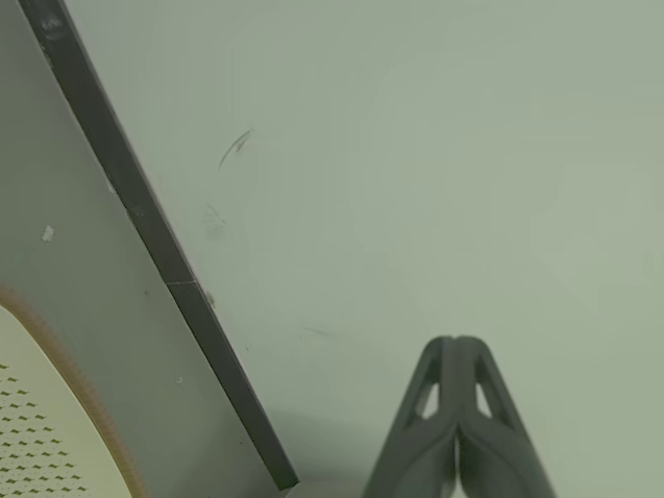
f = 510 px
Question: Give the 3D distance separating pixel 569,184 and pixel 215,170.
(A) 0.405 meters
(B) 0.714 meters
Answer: A

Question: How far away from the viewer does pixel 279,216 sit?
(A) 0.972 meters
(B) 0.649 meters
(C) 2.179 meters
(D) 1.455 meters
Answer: B

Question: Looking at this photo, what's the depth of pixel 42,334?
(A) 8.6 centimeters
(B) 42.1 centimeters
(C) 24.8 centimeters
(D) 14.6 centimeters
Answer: B

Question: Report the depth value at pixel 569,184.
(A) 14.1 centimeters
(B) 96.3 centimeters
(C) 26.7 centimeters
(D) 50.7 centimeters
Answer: D

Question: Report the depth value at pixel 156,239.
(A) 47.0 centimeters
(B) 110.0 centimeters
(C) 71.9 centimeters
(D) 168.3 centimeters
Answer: C

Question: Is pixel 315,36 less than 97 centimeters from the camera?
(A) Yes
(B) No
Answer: A

